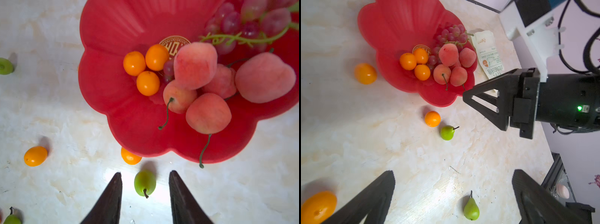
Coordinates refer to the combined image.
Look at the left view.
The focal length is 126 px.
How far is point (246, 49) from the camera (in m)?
0.124
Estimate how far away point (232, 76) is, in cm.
13.3
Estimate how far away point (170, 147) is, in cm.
14.0
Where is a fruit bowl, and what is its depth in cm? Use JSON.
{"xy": [106, 87], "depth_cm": 17.9}
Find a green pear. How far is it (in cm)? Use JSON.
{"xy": [144, 183], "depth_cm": 16.8}
